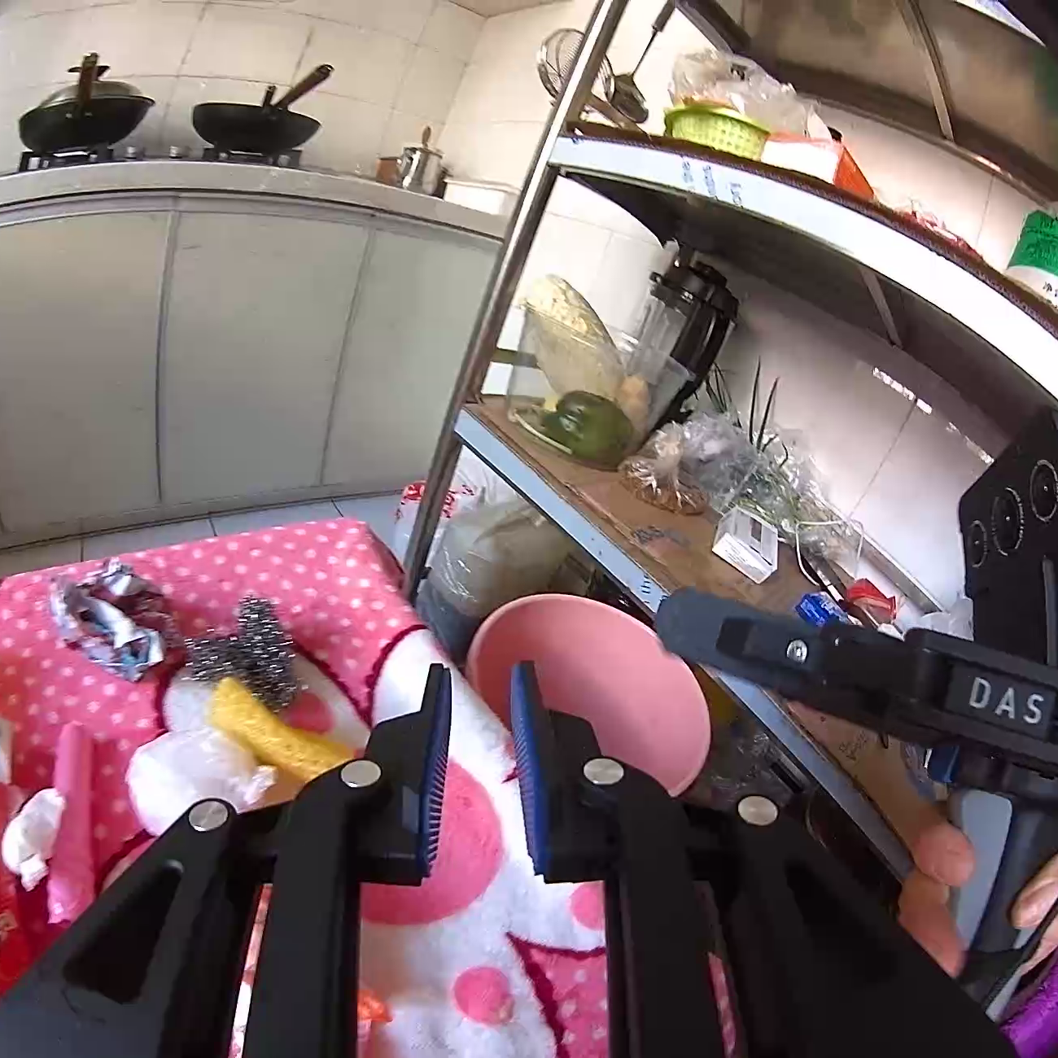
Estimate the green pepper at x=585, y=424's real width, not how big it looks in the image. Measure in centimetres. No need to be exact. 10 centimetres
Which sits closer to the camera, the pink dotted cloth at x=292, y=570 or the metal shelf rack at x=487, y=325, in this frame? the pink dotted cloth
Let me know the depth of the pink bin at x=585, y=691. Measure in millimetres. 528 millimetres
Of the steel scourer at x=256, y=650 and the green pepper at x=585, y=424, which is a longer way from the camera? the green pepper
